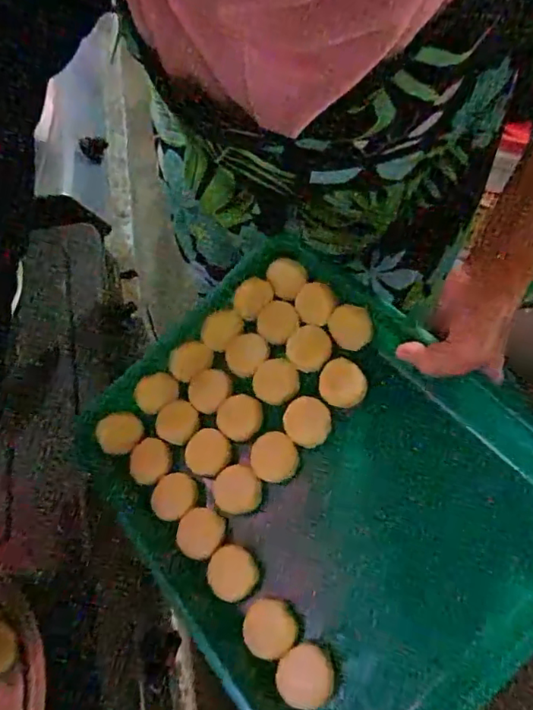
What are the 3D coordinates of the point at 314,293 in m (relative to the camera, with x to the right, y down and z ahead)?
(0.041, -0.053, 0.473)

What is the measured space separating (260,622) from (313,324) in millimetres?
238

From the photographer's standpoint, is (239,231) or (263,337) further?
(239,231)

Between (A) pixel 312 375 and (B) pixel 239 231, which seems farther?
(B) pixel 239 231

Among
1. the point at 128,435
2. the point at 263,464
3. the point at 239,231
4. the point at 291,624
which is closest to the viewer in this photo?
the point at 291,624

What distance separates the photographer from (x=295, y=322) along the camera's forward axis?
19.20 inches

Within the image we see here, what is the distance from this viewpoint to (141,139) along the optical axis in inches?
36.03

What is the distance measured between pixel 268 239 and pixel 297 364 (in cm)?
15.8

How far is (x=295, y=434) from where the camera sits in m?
0.447

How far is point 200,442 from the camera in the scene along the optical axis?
0.475m

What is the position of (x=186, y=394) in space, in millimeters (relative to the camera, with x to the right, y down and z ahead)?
(-72, 36, 497)

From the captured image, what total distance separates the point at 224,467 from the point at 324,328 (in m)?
0.145

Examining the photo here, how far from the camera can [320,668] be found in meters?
0.373

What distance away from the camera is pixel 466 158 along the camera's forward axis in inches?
20.30

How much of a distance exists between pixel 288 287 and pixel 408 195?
0.164m

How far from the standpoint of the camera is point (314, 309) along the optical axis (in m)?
0.475

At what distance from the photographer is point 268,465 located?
1.465ft

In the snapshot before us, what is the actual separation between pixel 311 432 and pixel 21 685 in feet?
1.028

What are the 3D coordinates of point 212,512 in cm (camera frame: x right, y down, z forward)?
(-4.4, 12.7, 44.7)

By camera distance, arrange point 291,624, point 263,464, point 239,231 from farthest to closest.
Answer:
point 239,231
point 263,464
point 291,624

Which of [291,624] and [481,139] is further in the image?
[481,139]

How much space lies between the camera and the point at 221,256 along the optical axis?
0.583 meters

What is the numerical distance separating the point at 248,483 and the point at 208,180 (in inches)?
11.38
